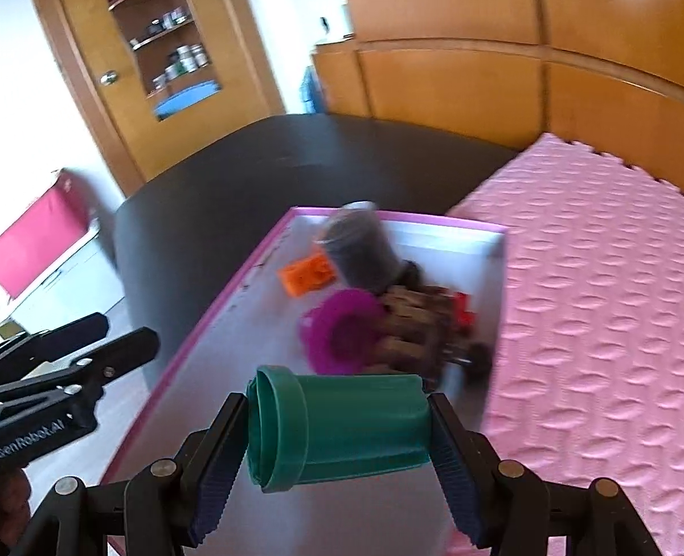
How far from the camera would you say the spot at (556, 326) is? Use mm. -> 202 mm
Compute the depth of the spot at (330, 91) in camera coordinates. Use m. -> 0.760 m
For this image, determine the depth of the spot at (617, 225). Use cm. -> 25.5 cm
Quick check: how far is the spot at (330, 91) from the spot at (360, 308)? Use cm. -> 74.2 cm
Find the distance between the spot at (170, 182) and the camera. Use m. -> 0.719 m
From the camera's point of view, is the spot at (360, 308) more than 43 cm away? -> no
